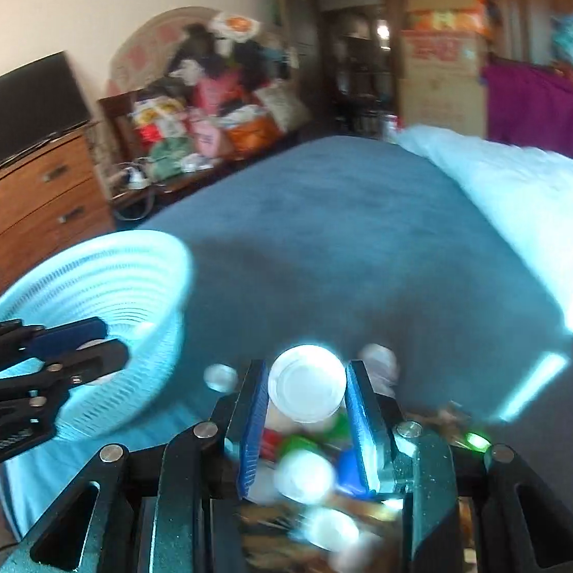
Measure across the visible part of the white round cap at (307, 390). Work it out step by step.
True span: about 3.0 cm
Edge pixels: (307, 344), (307, 426)
Span in pixels = 426 - 344 = 82 px
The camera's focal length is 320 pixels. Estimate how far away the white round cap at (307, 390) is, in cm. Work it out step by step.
Depth = focal length * true span / span in pixels = 320 * 3.0 / 82 = 11.7 cm
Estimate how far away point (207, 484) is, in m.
0.063
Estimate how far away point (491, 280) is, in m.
0.421
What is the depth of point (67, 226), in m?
0.978
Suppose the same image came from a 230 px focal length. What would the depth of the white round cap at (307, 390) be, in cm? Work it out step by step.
Depth = focal length * true span / span in pixels = 230 * 3.0 / 82 = 8.4 cm
